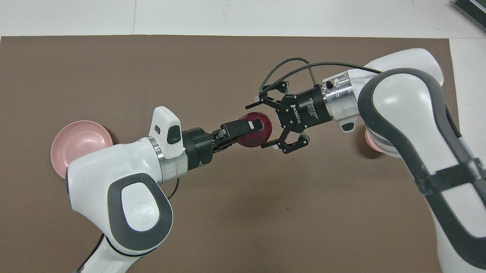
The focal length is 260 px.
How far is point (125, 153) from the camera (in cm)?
41.2
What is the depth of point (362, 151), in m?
0.879
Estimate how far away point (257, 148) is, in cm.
87.6
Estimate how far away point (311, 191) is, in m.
0.859
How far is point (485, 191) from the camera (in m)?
0.286
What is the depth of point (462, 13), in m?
0.948
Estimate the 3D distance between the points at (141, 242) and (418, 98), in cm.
41.5
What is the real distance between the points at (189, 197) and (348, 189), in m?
0.525
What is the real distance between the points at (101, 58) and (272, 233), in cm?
84.3
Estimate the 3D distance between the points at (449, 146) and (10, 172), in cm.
114.8
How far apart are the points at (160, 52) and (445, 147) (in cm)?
87.2
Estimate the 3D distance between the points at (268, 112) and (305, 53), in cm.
25.6
